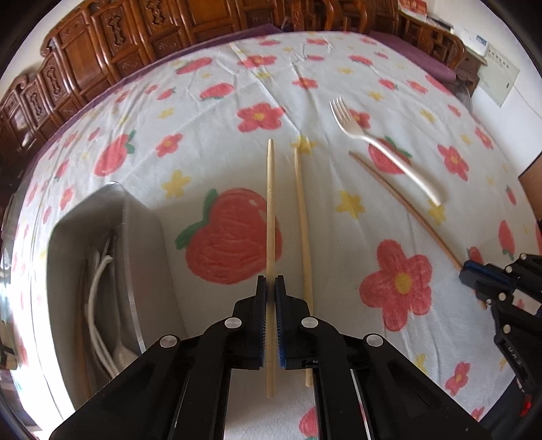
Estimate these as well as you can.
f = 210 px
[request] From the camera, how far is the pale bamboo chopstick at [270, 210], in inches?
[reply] Around 6.0 inches.
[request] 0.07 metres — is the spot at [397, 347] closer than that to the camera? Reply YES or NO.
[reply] NO
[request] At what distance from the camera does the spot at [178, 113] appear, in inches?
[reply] It's 9.0 inches away.
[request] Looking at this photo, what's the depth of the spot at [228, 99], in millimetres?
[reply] Its depth is about 225 millimetres.
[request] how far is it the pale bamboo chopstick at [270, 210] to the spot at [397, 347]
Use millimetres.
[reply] The distance is about 143 millimetres.
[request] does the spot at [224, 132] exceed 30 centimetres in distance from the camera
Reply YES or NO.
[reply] NO
